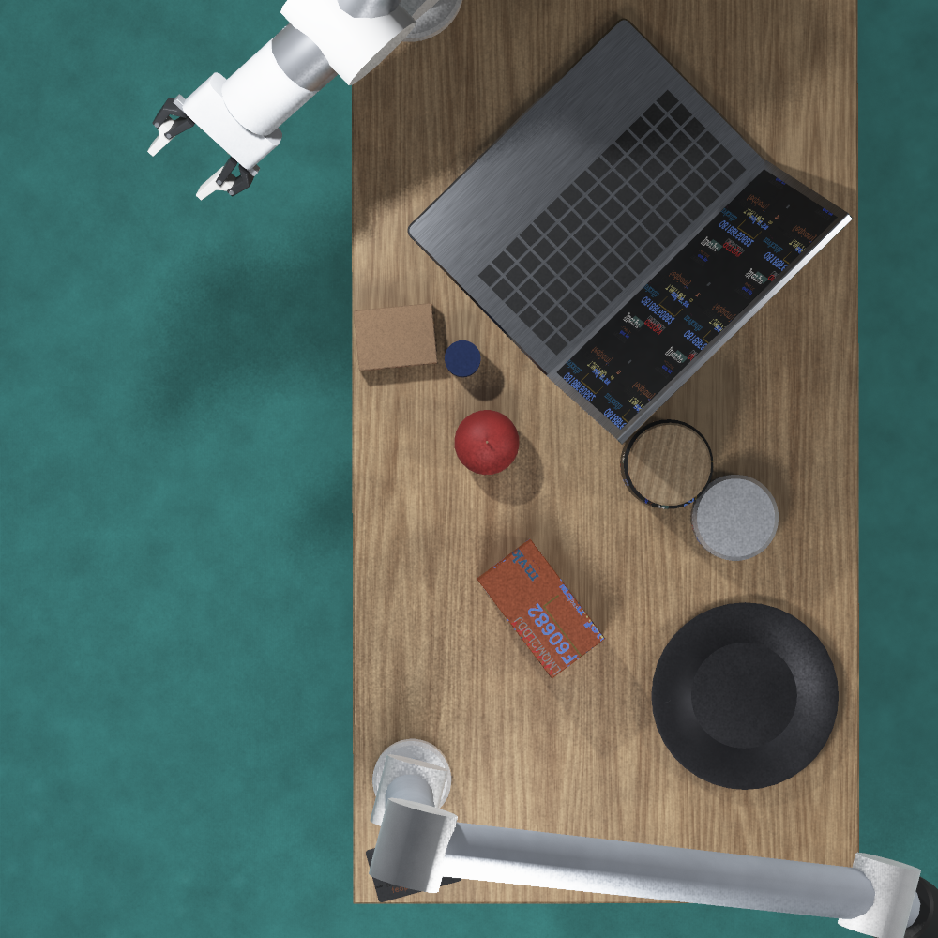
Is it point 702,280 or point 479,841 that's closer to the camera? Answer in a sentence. The closer one is point 479,841.
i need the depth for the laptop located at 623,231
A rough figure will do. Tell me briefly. Roughly 11 ft.
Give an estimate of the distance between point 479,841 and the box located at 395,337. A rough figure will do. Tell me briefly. 2 ft or so.
